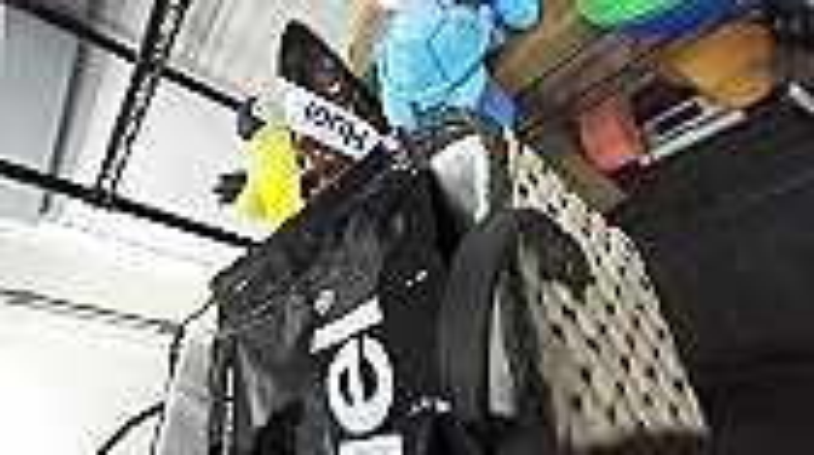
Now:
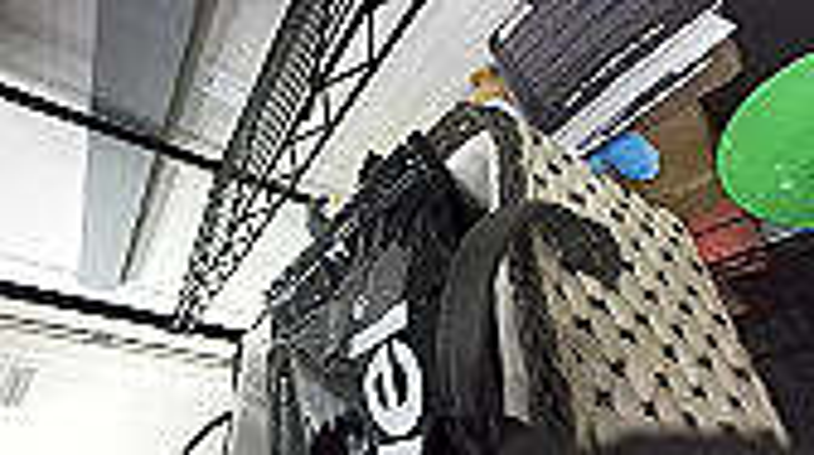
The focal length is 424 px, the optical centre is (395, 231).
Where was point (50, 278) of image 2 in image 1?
out of view
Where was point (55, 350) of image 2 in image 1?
out of view
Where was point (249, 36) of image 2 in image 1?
out of view
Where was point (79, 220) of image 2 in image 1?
out of view
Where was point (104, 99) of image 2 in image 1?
out of view
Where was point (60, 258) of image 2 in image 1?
out of view
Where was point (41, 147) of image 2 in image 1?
out of view
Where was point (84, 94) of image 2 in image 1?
out of view
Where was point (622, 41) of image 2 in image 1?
out of view
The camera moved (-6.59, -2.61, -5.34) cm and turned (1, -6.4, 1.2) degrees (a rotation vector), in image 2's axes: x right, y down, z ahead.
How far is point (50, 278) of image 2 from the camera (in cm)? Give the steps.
Match in image 1: out of view, so can't triangulate
Estimated depth ≈ 139.8 cm
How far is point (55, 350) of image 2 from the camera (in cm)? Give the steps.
Match in image 1: out of view, so can't triangulate
Estimated depth ≈ 227.3 cm
